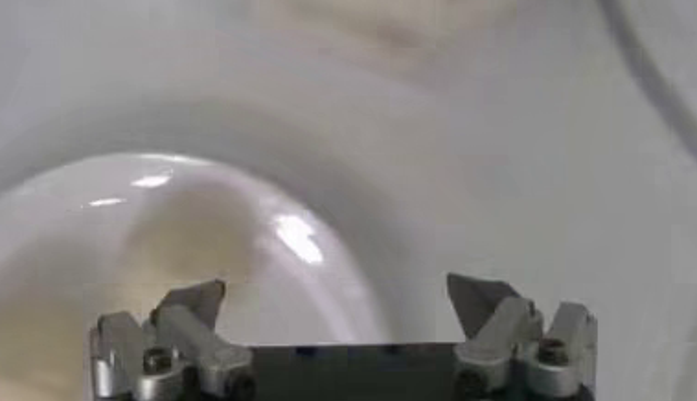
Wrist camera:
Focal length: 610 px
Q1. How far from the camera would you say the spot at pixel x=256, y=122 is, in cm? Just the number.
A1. 40.9

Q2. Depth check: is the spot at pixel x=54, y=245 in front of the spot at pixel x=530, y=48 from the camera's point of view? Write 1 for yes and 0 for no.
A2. 1

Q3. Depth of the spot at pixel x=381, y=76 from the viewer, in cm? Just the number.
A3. 42.4

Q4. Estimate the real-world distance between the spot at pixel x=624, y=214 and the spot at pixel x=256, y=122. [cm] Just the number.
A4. 27.1

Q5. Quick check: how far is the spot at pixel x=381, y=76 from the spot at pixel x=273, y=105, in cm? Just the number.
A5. 7.9

